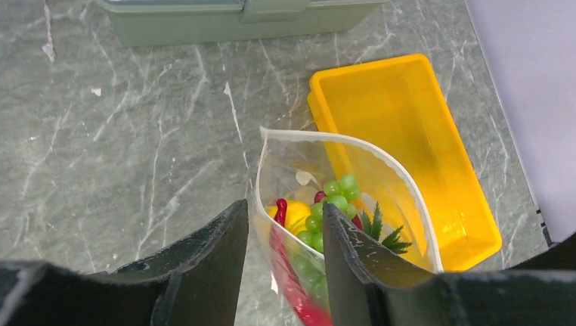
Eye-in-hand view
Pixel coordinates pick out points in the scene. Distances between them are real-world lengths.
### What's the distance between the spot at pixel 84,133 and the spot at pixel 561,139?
Roughly 34.5 inches

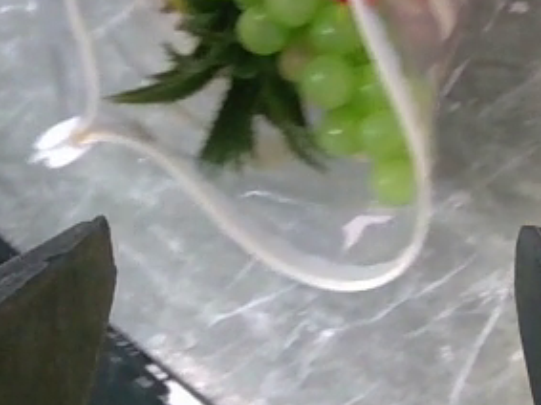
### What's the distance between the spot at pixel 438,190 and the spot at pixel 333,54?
Roughly 5.7 inches

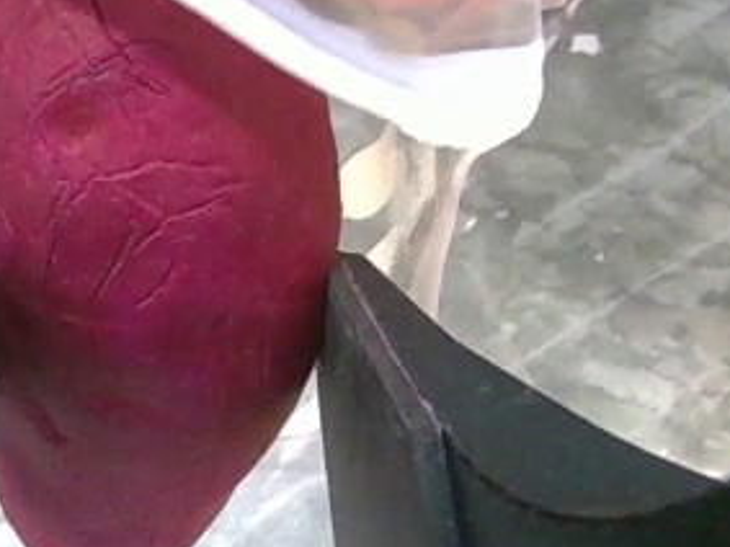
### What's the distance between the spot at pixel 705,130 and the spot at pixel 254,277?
Roughly 9.0 inches

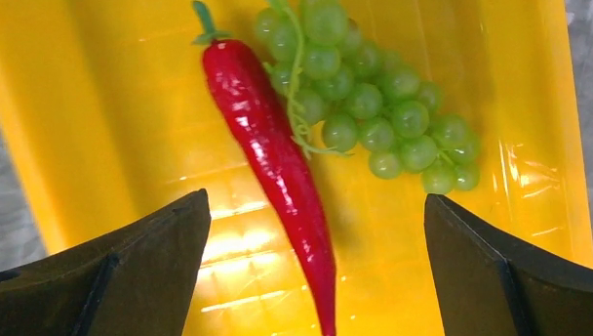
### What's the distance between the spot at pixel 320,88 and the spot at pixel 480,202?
Roughly 4.9 inches

